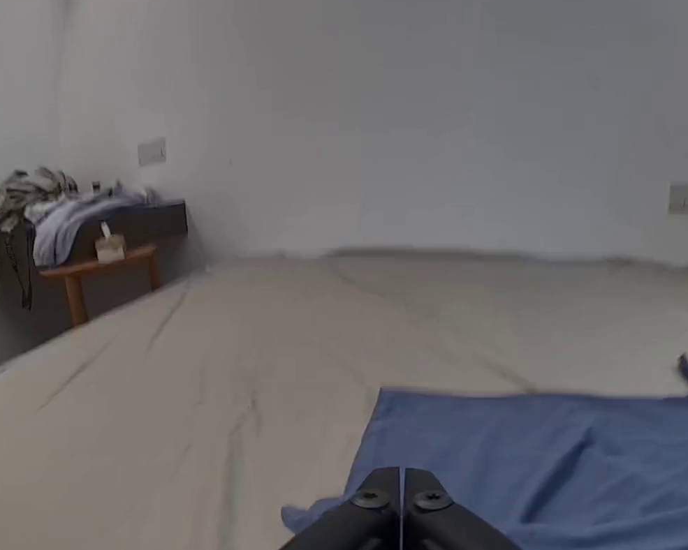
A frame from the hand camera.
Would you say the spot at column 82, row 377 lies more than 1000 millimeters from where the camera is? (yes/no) no
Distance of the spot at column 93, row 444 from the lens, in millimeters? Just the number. 430
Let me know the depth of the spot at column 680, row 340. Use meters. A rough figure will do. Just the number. 0.55
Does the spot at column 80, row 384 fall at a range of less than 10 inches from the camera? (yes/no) no
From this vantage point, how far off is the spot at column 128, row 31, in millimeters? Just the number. 1570
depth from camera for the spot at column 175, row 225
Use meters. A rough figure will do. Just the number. 1.60
